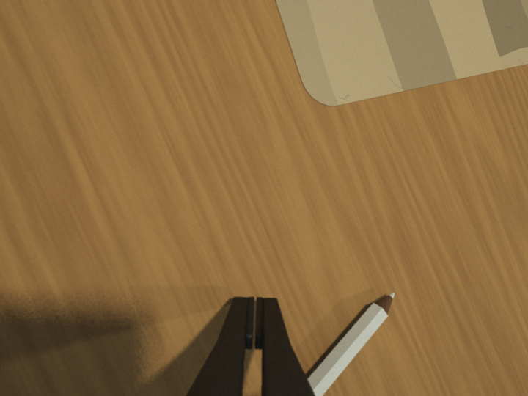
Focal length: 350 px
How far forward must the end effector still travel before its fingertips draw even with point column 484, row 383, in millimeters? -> 20 millimeters.
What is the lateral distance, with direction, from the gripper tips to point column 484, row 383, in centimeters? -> Right 10.5 centimeters.
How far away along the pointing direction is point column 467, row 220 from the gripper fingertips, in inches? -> 2.2 inches.
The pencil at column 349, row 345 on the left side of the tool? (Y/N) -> N.
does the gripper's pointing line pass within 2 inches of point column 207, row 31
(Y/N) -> N.
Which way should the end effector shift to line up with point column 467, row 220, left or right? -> Right.
